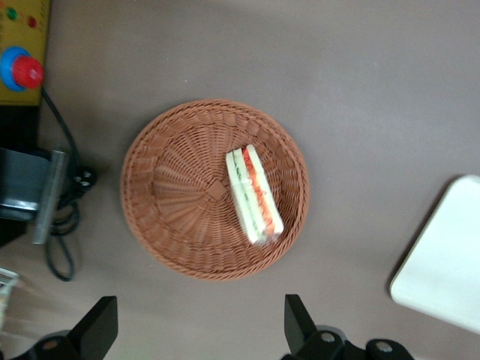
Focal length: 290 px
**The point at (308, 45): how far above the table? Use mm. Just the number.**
0

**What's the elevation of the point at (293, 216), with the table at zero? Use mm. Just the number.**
51

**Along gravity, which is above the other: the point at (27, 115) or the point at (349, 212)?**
point at (27, 115)

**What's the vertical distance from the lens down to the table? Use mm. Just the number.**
485

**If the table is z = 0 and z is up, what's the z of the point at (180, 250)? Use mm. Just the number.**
31

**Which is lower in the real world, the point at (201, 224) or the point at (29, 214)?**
point at (201, 224)

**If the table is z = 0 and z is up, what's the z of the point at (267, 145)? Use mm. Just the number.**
17

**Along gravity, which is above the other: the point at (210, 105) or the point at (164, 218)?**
point at (210, 105)

